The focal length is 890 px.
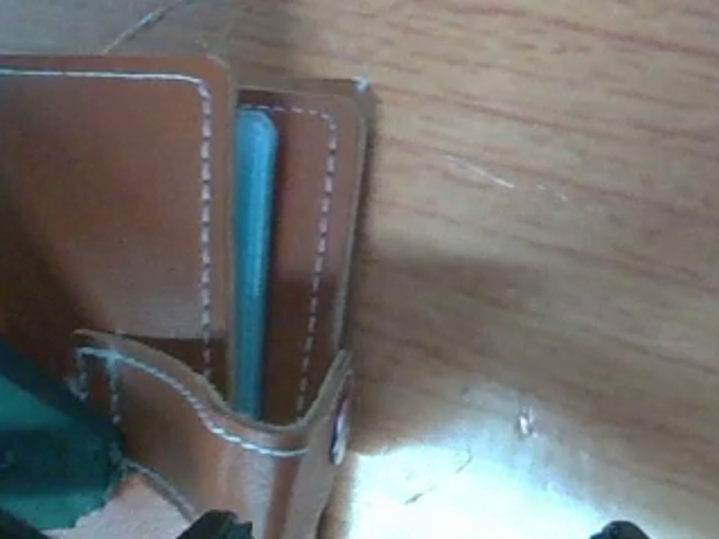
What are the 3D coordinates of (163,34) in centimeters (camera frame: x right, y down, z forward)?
(-3.2, -3.8, 14.6)

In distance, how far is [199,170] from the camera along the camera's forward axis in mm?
121

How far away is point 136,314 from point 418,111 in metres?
0.050

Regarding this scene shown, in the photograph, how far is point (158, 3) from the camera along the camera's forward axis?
0.477 feet

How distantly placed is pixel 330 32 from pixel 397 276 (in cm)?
3.8

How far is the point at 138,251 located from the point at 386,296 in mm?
36

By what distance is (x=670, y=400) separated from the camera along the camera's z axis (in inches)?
4.50

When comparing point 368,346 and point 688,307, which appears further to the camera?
point 368,346

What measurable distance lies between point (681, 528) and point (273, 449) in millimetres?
55

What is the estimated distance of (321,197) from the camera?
0.427 ft

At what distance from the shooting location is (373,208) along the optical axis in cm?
13.1

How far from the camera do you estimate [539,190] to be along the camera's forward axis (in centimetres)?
11.9

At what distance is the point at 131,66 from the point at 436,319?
0.181 ft

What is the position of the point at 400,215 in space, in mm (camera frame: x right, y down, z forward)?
(6, -8, 129)

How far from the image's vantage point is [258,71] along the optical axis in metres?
0.138

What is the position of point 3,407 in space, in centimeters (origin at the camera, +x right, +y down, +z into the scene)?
(-5.0, 1.9, 12.7)

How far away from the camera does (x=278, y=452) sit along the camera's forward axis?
11.2 centimetres

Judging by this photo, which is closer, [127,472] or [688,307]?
[688,307]

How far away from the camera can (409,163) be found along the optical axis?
128 mm

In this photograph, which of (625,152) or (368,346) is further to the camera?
(368,346)
